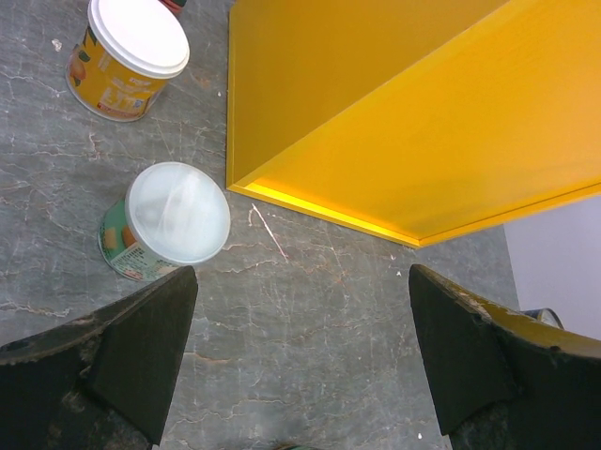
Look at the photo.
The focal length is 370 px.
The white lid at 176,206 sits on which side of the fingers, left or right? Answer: I'm going with left.
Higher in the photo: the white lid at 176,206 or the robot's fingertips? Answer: The white lid at 176,206 is higher in the photo.
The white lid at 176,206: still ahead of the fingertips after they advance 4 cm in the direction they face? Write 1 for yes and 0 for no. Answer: 1
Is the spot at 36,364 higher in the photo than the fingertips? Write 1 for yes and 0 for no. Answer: 0.
